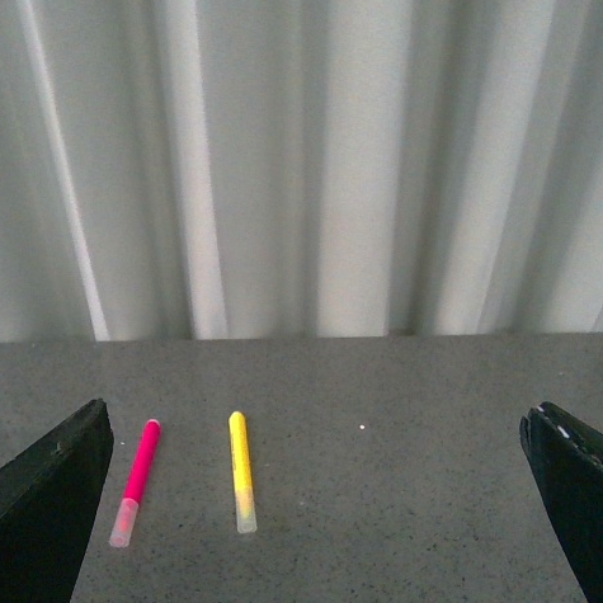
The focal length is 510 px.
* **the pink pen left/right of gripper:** Left.
